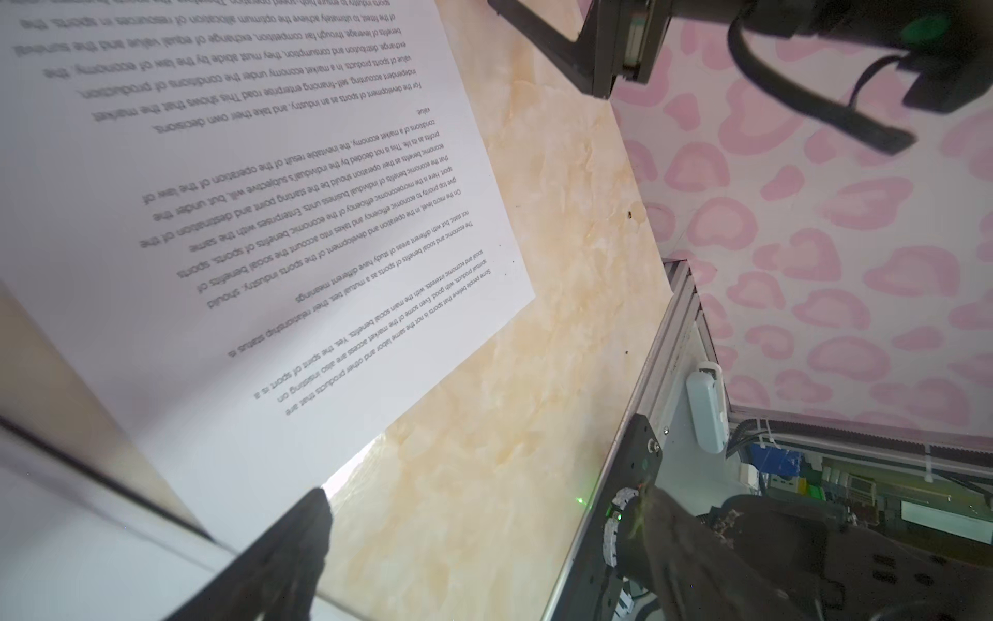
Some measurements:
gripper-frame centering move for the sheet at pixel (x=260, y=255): left by 9.0 cm, up by 4.2 cm
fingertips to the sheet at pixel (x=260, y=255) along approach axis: 7.8 cm
